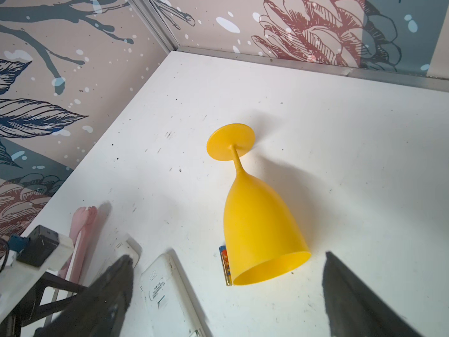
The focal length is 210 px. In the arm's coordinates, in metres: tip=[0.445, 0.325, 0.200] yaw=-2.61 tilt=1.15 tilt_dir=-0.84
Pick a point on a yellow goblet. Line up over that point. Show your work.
Yellow goblet: at (266, 247)
Going straight down, the gripper lands at: (295, 293)
Gap right in the picture ≈ -0.007 m
Gap up in the picture ≈ 0.027 m
Picture right, in the arm's axes = (cos(yaw), sin(yaw)) = (cos(-2.61), sin(-2.61)) = (-0.862, -0.507)
Picture up, in the arm's axes = (-sin(yaw), cos(yaw)) = (0.507, -0.862)
Move = gap right × picture right + gap up × picture up = -0.007 × (-0.862, -0.507) + 0.027 × (0.507, -0.862) = (0.020, -0.020) m
New position = tip + move = (0.445, 0.325) + (0.020, -0.020) = (0.465, 0.305) m
Length of the move = √(0.020² + (-0.020)²) = 0.028 m
Lined up before the move (within 0.02 m)? 0.028 ≥ 0.02, so no
